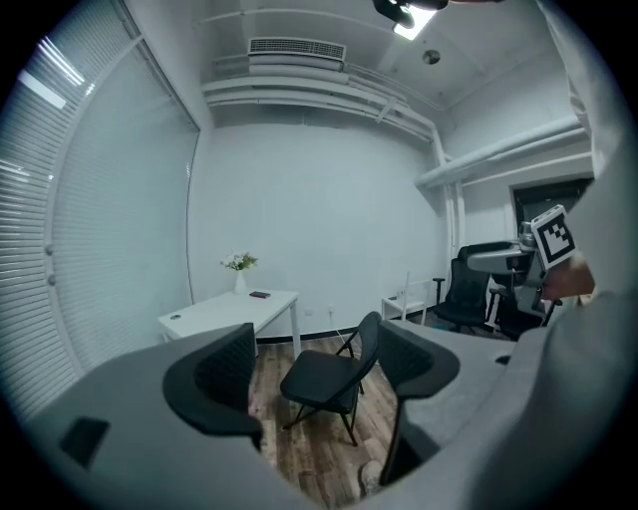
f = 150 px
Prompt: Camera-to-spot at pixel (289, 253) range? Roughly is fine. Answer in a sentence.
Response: The depth is 5 feet.

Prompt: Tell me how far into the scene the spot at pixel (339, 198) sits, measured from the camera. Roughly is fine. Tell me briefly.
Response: Estimated at 5 feet.

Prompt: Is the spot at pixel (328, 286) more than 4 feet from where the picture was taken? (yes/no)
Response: yes

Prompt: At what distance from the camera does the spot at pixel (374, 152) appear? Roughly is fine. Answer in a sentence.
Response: The spot at pixel (374, 152) sits about 6 feet away.

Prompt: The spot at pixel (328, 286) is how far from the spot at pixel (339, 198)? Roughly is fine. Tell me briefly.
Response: Around 3 feet, point to point.

